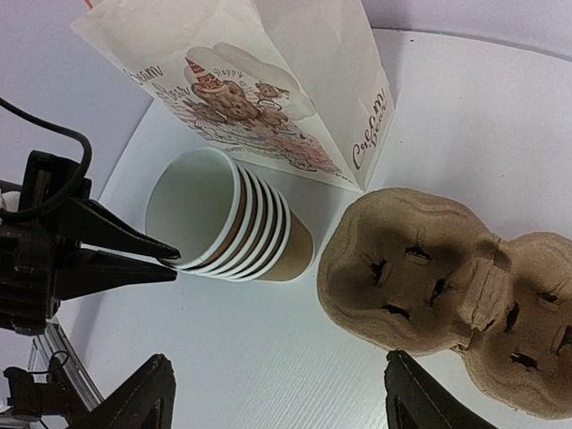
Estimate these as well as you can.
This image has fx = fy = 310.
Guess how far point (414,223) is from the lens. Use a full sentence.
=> From the look of it, point (414,223) is 20.1 cm from the camera.
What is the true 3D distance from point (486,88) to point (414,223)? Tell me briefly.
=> Straight-line distance, point (486,88) to point (414,223): 22.4 cm.
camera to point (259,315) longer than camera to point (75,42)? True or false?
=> false
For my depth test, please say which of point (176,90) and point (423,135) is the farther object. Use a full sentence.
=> Of point (176,90) and point (423,135), the camera is farther from point (423,135).
